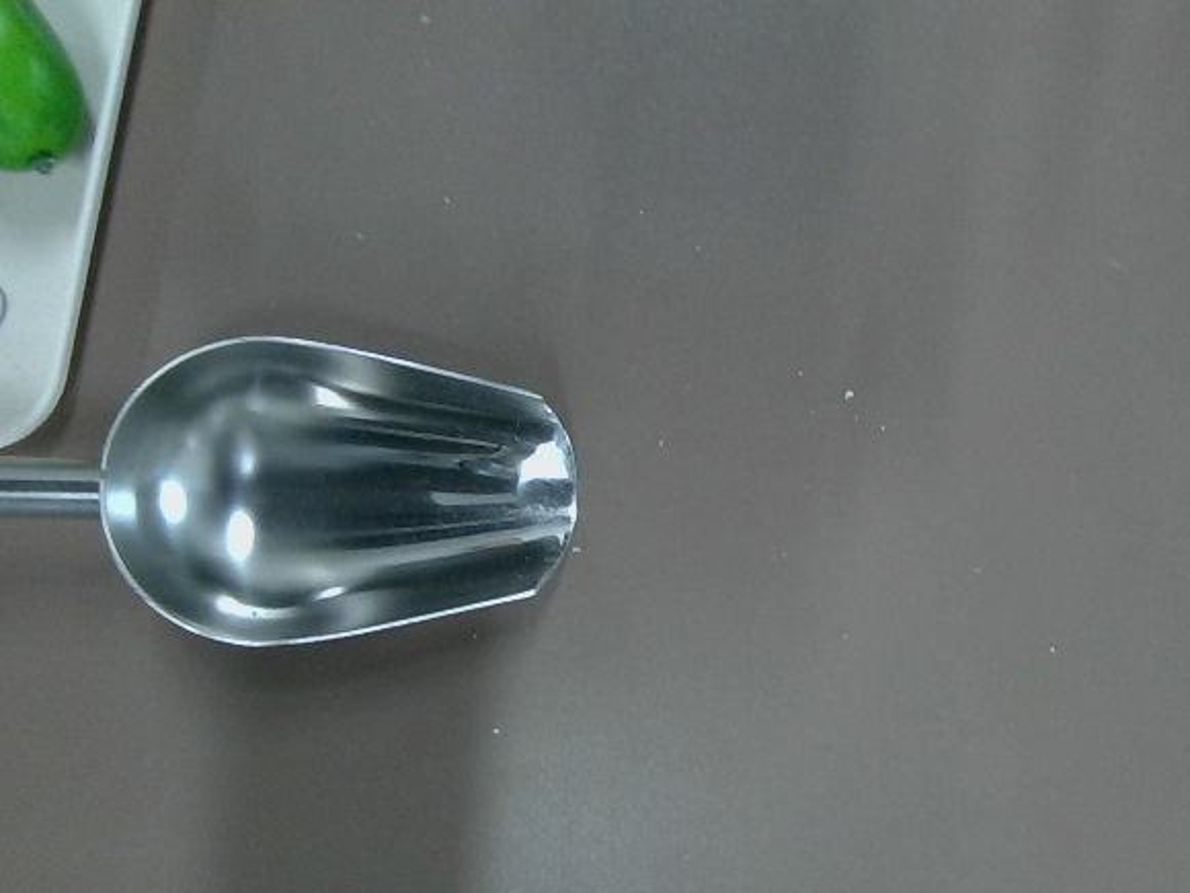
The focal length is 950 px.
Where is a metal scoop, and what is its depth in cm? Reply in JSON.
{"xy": [290, 491], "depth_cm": 31.7}
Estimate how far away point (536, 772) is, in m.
0.35
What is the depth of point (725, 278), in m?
0.34
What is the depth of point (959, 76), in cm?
34.7
